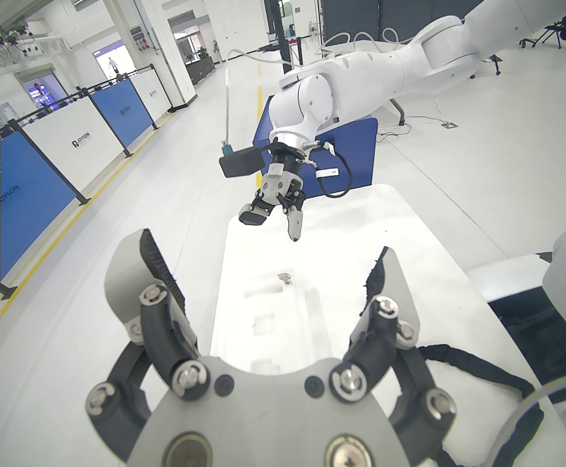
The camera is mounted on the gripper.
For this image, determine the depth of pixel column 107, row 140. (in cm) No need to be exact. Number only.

334

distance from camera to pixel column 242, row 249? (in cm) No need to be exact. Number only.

68

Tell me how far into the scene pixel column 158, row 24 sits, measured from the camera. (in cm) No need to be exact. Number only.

424

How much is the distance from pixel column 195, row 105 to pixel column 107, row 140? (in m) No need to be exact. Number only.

2.88

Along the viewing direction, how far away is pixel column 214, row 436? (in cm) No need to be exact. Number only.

5

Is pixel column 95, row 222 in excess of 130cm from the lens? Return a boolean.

true

